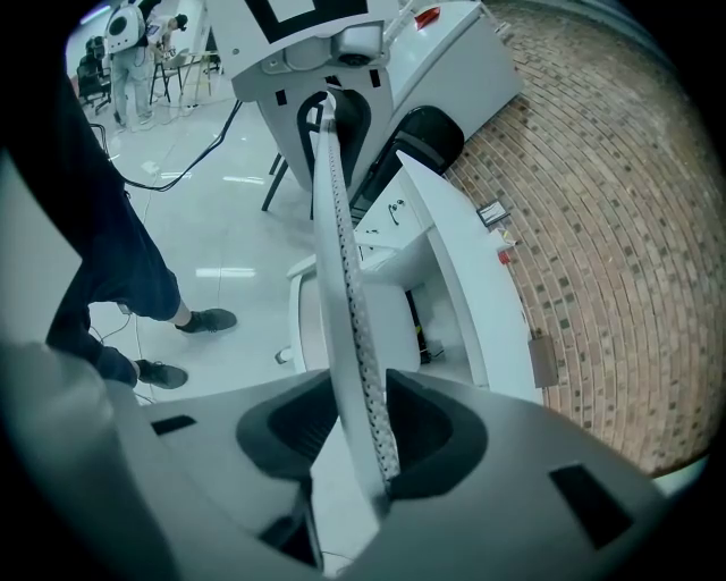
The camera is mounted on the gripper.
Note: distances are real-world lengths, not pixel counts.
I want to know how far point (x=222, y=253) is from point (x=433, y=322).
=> approx 50.3in
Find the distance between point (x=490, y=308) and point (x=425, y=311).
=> Just about 26.5in.
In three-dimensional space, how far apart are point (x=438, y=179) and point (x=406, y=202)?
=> 9.7in or so.
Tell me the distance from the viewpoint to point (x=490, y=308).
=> Somewhere near 16.4in.
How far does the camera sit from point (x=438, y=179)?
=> Around 25.8in.
